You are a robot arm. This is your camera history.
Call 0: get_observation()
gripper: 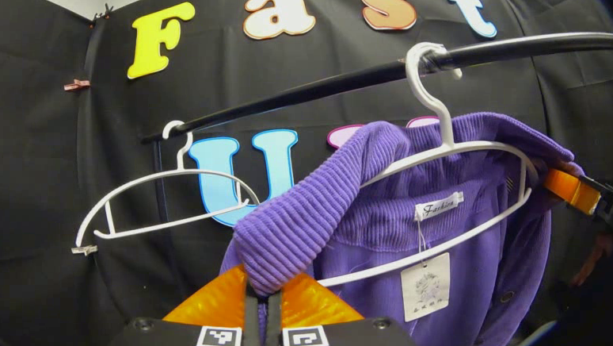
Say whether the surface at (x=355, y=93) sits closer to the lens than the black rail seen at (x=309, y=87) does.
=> no
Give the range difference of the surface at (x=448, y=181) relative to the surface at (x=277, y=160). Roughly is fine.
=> roughly -20 inches
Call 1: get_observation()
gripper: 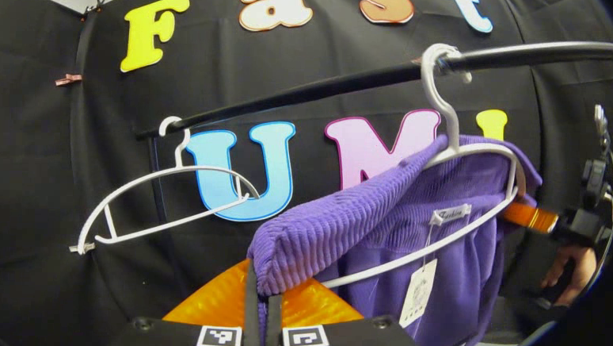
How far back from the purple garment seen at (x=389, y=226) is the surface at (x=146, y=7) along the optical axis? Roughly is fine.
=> roughly 17 inches
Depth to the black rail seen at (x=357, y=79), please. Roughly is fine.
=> roughly 8 inches
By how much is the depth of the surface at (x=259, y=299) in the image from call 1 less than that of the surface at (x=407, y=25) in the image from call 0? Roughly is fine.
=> 22 inches
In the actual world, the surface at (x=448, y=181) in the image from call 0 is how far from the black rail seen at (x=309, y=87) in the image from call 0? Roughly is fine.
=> roughly 6 inches
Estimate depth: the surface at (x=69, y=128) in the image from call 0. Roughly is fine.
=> roughly 24 inches
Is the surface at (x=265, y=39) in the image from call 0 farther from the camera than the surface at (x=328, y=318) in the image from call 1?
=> yes
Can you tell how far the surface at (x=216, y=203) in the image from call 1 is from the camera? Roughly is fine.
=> roughly 27 inches
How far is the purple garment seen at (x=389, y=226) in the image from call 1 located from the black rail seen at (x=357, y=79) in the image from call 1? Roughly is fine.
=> roughly 5 inches
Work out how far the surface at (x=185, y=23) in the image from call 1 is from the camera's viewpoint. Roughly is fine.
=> roughly 25 inches
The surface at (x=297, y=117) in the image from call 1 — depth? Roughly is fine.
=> roughly 26 inches
